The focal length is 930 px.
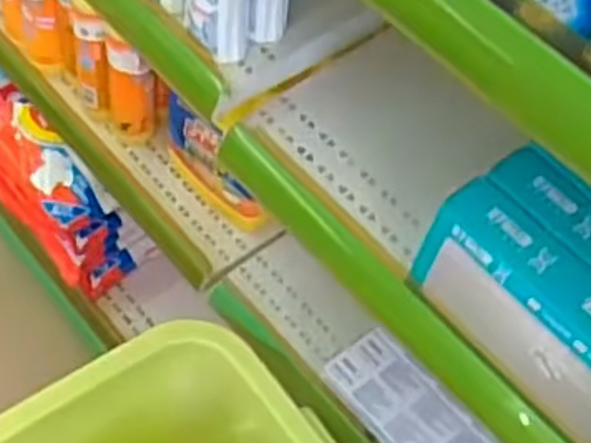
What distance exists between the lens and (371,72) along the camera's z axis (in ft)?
2.649

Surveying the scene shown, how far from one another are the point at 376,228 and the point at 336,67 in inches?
6.15

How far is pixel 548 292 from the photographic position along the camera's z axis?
0.616 metres

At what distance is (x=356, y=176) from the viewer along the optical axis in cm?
78.3

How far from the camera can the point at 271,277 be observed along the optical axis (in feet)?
3.405

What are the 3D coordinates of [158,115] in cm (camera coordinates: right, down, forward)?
(-16.7, -12.9, 111.0)

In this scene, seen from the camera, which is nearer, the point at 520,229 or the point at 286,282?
the point at 520,229

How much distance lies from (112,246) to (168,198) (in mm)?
281

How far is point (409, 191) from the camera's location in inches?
30.30

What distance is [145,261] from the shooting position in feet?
4.523

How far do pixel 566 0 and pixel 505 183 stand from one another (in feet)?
0.679

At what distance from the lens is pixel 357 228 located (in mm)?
754

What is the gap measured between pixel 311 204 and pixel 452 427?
0.291 metres

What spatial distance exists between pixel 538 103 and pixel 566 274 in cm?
15.1

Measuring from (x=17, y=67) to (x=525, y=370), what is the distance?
802mm

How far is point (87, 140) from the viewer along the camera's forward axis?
112.0 cm

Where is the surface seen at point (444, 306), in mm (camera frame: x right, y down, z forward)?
(108, 62, 701)

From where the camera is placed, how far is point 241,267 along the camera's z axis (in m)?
1.038

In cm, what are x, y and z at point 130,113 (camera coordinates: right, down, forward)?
(-19.5, -12.7, 107.6)
